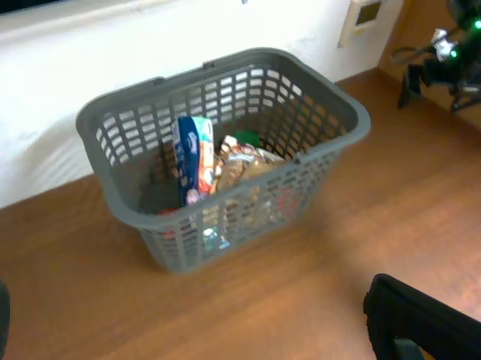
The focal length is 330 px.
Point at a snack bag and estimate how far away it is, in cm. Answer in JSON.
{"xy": [192, 129], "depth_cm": 64.4}
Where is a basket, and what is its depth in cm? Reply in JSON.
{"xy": [255, 90], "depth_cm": 72.3}
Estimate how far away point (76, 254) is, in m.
0.685
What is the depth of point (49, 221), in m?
0.737
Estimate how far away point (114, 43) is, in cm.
62.9
